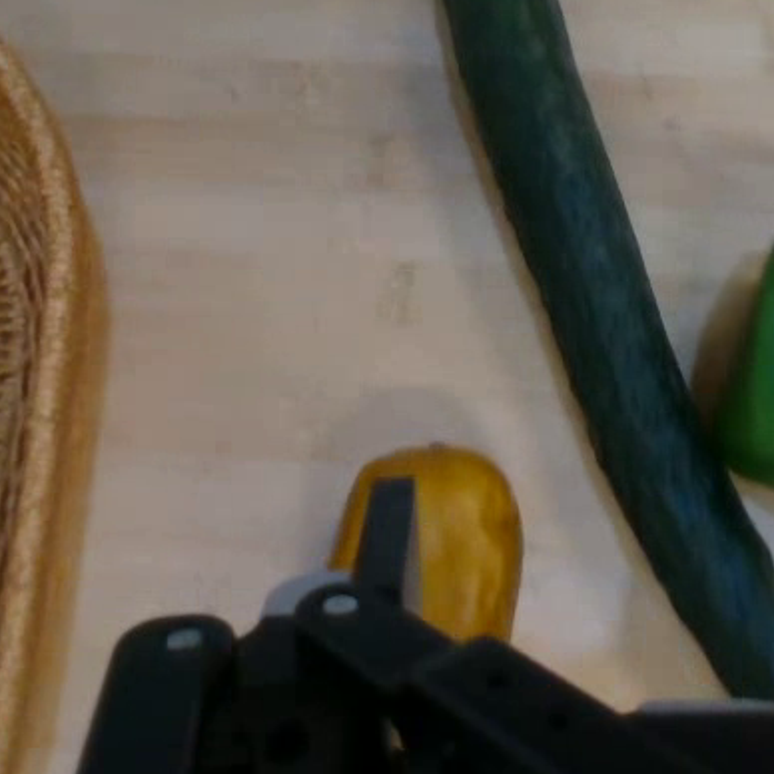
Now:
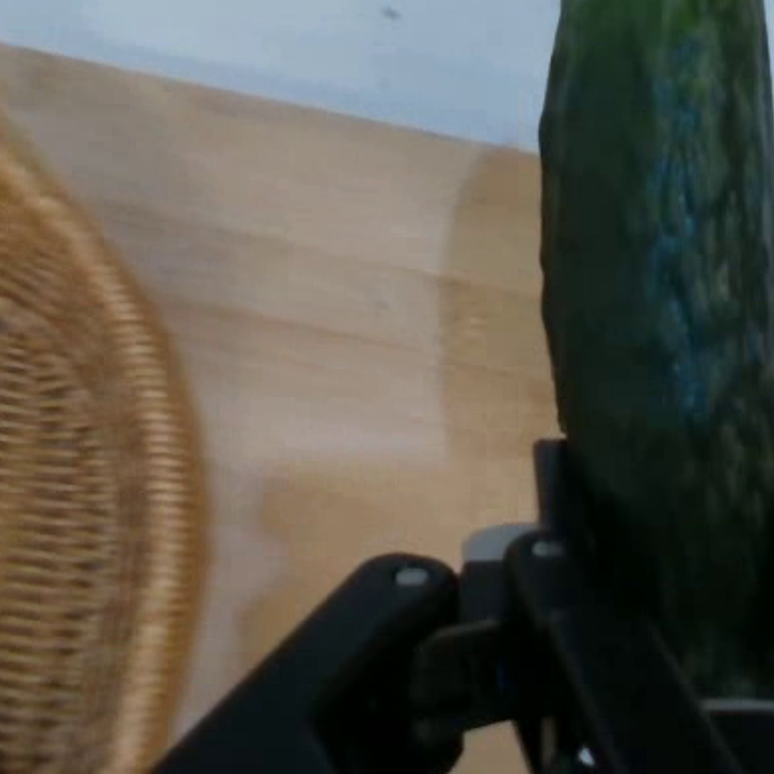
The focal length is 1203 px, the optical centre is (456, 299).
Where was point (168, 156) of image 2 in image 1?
[33, 2]
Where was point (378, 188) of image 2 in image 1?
[217, 0]
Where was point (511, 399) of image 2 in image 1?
[353, 148]
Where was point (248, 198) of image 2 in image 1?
[107, 25]
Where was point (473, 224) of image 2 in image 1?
[302, 15]
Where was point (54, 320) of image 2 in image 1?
out of view
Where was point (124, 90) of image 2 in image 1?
out of view
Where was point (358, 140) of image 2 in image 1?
out of view
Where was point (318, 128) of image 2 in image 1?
out of view
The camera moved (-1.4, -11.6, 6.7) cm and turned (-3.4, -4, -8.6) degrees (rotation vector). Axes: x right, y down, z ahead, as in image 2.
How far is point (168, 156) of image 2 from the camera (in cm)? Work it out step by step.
In image 1: (33, 2)
Lens distortion: small
Corrected for the turn = (33, 2) rotated by (3.4, 4, 8.6) degrees = (172, -122)
Disparity in y = -122 - 156 = -278 px
Pixels from centre = -122 - 299 = -421 px
Depth = (focal length * move down - pixels from centre * move ahead) / disparity = (1203 * (-11.6) - (-421) * 6.7) / (-278) = (-13954.8 - (-2820.7)) / (-278) = -11134.1 / (-278) = 40.1 cm
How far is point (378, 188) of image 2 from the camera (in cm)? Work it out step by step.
In image 1: (217, 0)
Lens distortion: small
Corrected for the turn = (217, 0) rotated by (3.4, 4, 8.6) degrees = (352, -100)
Disparity in y = -100 - 188 = -288 px
Pixels from centre = -100 - 299 = -399 px
Depth = (focal length * move down - pixels from centre * move ahead) / disparity = (1203 * (-11.6) - (-399) * 6.7) / (-288) = (-13954.8 - (-2673.3)) / (-288) = -11281.5 / (-288) = 39.2 cm
